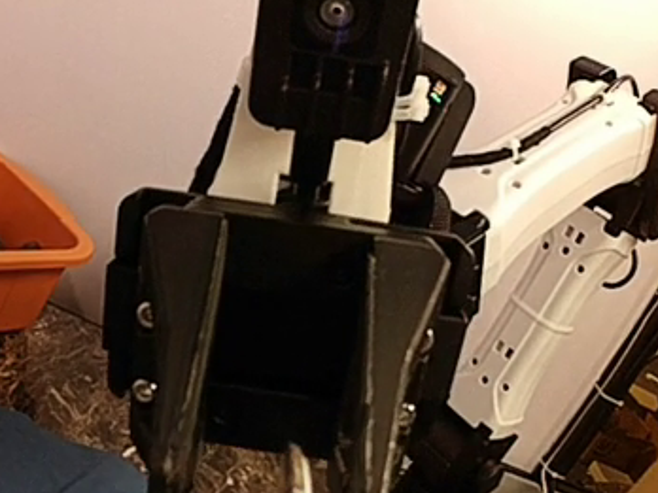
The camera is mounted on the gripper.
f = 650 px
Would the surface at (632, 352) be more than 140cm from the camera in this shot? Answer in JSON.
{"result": false}
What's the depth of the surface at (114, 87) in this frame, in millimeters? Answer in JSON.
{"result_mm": 672}
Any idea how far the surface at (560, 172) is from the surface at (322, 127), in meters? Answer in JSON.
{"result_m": 0.24}
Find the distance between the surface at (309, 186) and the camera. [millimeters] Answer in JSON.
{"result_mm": 182}
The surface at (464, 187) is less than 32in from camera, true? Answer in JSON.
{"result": true}
